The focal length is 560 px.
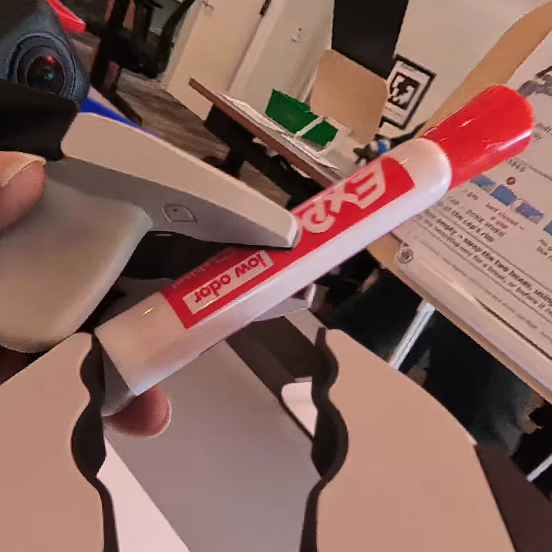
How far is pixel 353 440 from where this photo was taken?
0.092 metres

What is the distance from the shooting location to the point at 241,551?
0.310 m

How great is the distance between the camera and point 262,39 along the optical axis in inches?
212.68

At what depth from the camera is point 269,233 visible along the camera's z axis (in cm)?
12.7

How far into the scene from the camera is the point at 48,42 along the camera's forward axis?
22.0 centimetres
